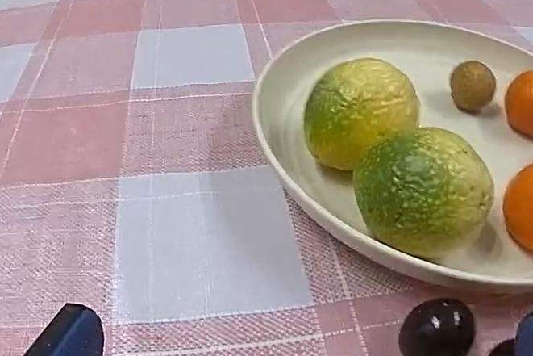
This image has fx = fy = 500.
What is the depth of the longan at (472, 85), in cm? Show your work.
Actual span: about 2.9 cm
Endpoints: (472, 60), (472, 114)
Span in pixels = 114 - 60 = 54 px
Depth = focal length * actual span / span in pixels = 500 * 2.9 / 54 = 26.9 cm
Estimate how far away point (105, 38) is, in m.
0.307
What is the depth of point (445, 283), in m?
0.157
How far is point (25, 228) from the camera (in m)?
0.183
